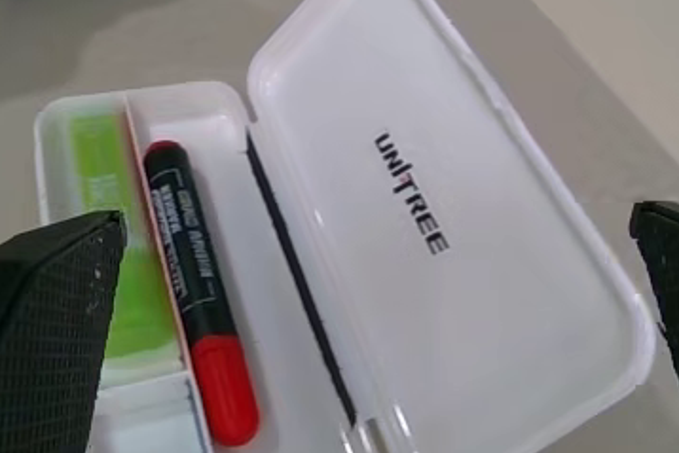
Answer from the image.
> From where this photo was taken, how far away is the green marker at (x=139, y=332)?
25 centimeters.
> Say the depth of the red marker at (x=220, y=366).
23 centimeters.
